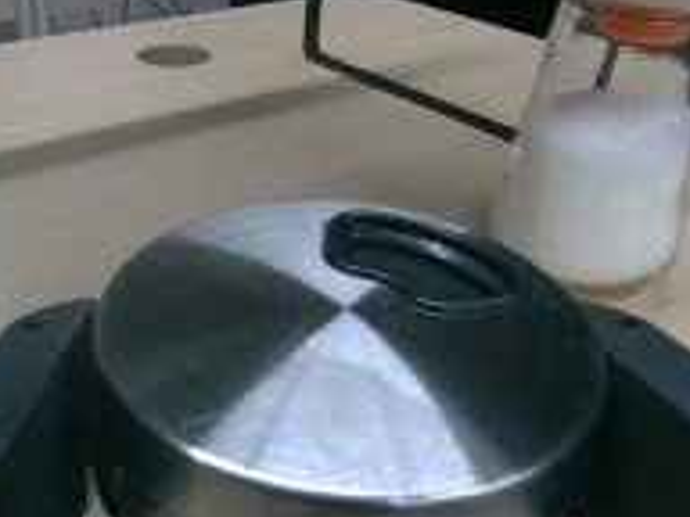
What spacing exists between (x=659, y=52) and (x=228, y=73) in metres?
0.324

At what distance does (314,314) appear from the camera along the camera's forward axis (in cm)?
8.0

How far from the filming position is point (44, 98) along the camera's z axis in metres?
0.466

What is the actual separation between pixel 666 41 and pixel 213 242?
8.74 inches

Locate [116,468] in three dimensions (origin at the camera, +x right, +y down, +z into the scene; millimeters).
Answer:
(-22, 20, 72)

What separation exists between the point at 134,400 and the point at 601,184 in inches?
10.06

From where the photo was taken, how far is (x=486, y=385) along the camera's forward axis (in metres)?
0.075

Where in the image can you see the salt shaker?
[637,80]

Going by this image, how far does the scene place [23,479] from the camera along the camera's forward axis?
0.066m

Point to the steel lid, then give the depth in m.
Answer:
[343, 385], 0.072 m

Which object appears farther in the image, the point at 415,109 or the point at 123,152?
the point at 415,109

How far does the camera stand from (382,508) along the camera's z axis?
0.062 metres

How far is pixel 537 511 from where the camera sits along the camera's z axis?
0.228 feet

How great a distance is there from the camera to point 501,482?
0.065 m

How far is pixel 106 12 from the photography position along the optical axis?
5.486ft

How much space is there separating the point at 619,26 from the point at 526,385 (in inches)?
8.76

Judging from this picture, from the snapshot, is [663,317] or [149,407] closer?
[149,407]

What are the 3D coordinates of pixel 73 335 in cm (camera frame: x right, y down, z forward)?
(-3.0, 0.8, 8.3)

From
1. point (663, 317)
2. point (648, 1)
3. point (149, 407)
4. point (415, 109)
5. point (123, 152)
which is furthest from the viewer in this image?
point (415, 109)
